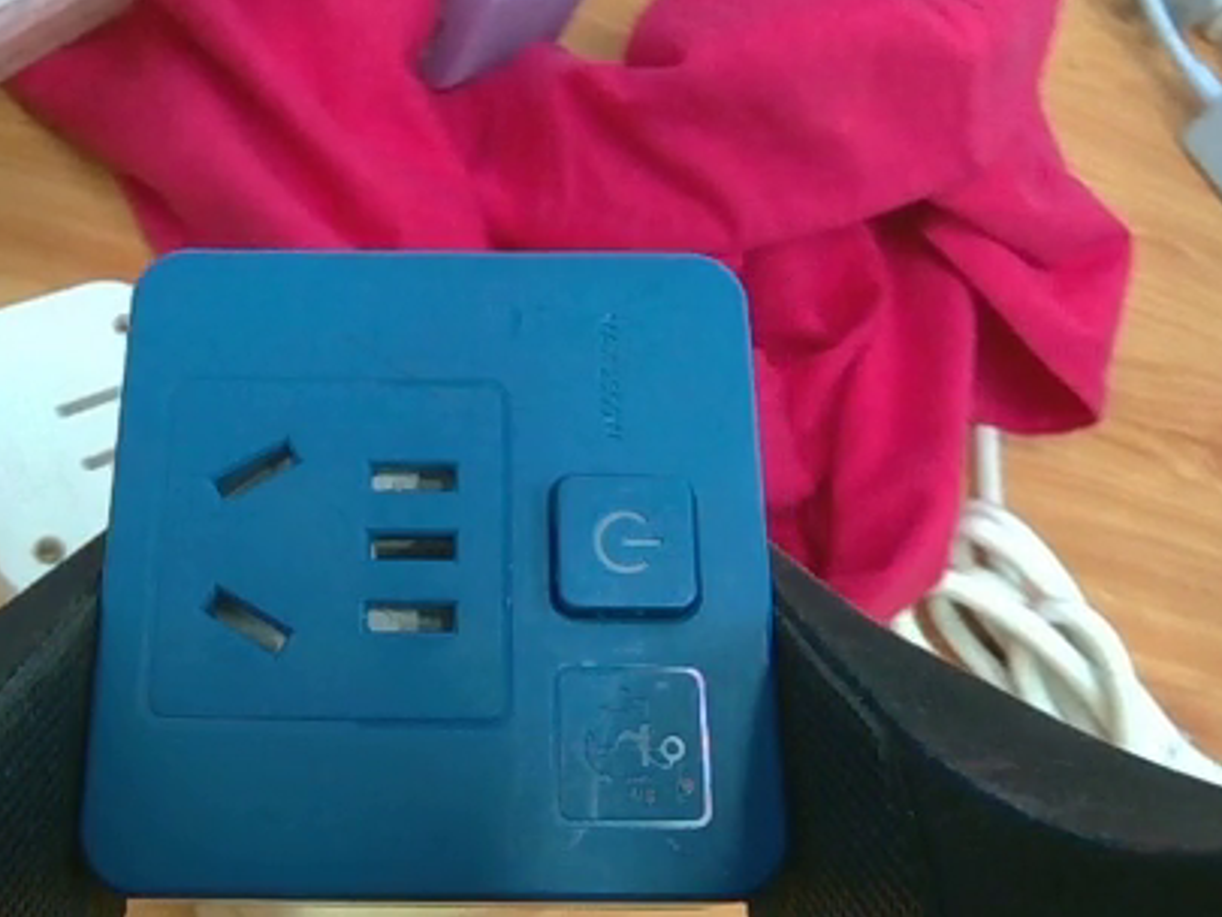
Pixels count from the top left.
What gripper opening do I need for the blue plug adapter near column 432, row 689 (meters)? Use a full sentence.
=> A gripper closing on the blue plug adapter near column 432, row 689 needs an opening of about 0.058 meters.
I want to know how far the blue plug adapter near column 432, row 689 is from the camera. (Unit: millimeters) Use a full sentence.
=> Measured from the camera, the blue plug adapter near column 432, row 689 is 109 millimeters away.
